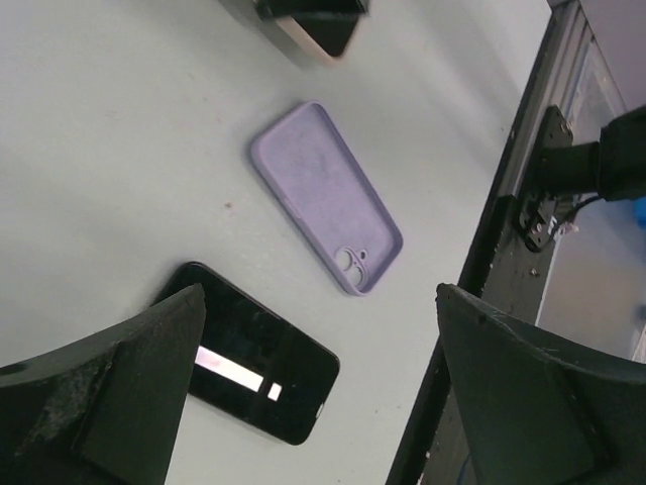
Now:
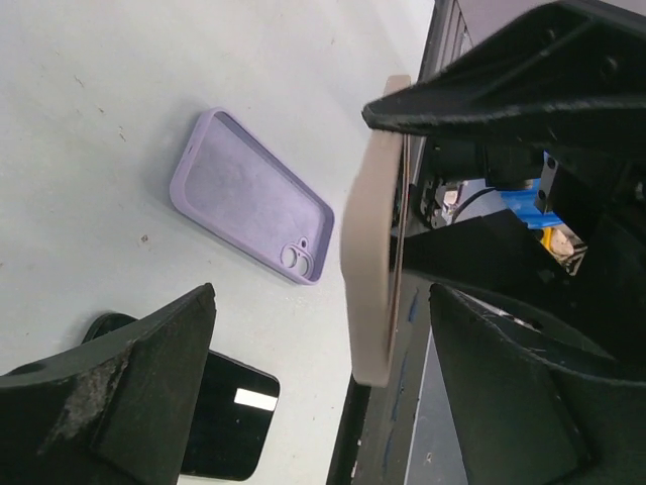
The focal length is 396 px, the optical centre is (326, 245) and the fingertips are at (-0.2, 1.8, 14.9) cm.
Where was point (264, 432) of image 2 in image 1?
[320, 406]
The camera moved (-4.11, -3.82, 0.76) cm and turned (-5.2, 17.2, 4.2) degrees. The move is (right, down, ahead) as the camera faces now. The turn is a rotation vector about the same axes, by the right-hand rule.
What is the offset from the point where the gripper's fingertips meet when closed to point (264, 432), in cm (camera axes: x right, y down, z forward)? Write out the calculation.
Match in image 1: (320, 406)
Lens distortion: small
With the camera's turn undone = (320, 406) rotated by (5.2, -17.2, -4.2) degrees = (210, 376)
Parallax in y = 376 - 432 = -56 px
Pixels from centre = 376 - 245 = 131 px
Depth = (focal length * move down - pixels from centre * move ahead) / parallax = (396 * (-3.82) - 131 * 0.76) / (-56) = (-1512.72 - 99.56) / (-56) = -1612.28 / (-56) = 28.8 cm
Right of the camera = (x - centre x) * depth / focal length = (264 - 326) * 28.8 / 396 = -4.5 cm
Down from the camera = (y - centre y) * depth / focal length = (432 - 245) * 28.8 / 396 = 13.6 cm
Offset = (right, down, depth) - fingertips = (-4.5, 13.6, 28.8) - (-0.2, 1.8, 14.9) = (-4.3, 11.8, 13.9) cm
Between the fingers? no
